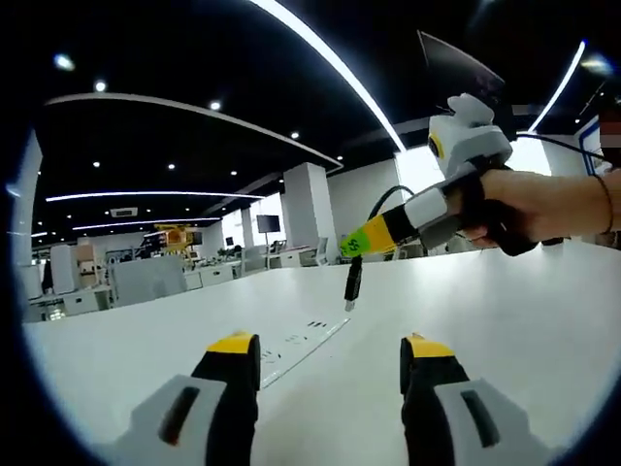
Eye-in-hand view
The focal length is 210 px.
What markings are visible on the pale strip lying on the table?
The strip bears several small dark marks spaced along its length.

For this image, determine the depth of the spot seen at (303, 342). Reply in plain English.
About 0.21 m from the camera.

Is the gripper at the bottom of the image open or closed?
The gripper is open, with a wide gap between its two fingers.

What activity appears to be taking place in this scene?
A person appears to be holding a hand-held device with a dark tip over a white table, close to a pale strip with dark marks.

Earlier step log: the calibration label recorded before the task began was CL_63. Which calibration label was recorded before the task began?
CL_63

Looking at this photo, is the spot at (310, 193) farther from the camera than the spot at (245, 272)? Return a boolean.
true

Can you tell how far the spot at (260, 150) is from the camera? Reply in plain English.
About 3.73 m from the camera.

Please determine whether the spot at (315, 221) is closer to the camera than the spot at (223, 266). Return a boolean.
false

